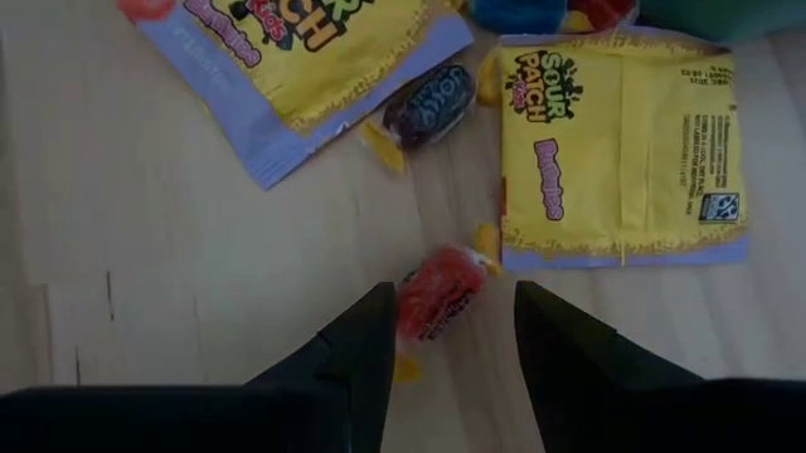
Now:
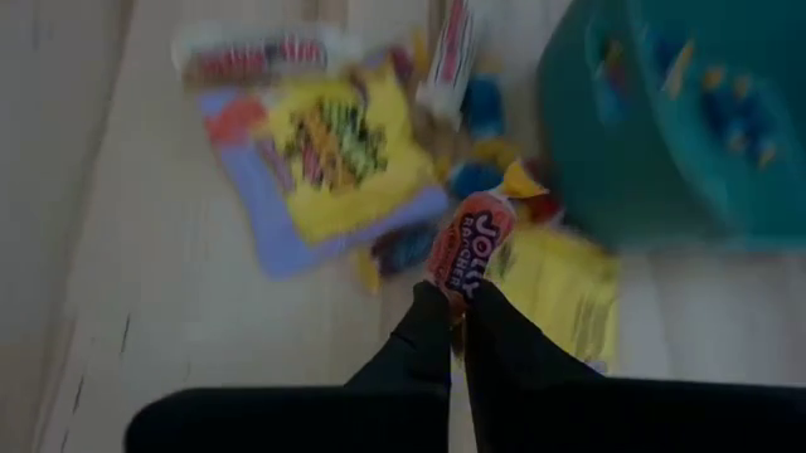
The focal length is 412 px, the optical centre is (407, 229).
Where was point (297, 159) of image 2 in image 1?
[251, 17]
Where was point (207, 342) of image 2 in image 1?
[208, 281]
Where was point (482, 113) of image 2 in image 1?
out of view
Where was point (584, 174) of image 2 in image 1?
out of view
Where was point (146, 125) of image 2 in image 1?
[51, 29]
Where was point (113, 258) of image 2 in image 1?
[66, 206]
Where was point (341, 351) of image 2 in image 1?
[377, 256]
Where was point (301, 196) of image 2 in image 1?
[271, 68]
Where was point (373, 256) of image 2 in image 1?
[386, 125]
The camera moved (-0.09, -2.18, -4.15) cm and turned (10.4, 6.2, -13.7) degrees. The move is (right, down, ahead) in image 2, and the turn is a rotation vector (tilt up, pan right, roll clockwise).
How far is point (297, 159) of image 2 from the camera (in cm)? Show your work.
Same point in image 1: (251, 17)
Lens distortion: small
Without the rotation = (251, 17) rotated by (-10.4, -6.2, 13.7) degrees = (258, 64)
Parallax in y = 64 − 159 = -95 px
Pixels from centre = 64 − 229 = -165 px
Depth = (focal length × move down − pixels from centre × move ahead) ÷ parallax = (412 × (-2.18) − (-165) × (-4.15)) ÷ (-95) = (-898.16 − 684.75) ÷ (-95) = -1582.91 ÷ (-95) = 16.7 cm
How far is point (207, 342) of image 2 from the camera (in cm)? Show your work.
Same point in image 1: (208, 281)
Lens distortion: small
Without the rotation = (208, 281) rotated by (-10.4, -6.2, 13.7) degrees = (126, 305)
Parallax in x = 126 − 207 = -81 px
Pixels from centre = 126 − 407 = -281 px
Depth = (focal length × move right − pixels from centre × move ahead) ÷ parallax = (412 × (-0.09) − (-281) × (-4.15)) ÷ (-81) = (-37.08 − 1166.15) ÷ (-81) = -1203.23 ÷ (-81) = 14.9 cm
